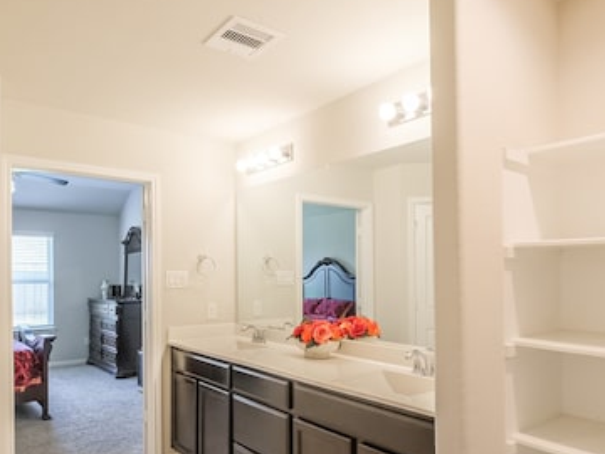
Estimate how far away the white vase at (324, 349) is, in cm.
293.7
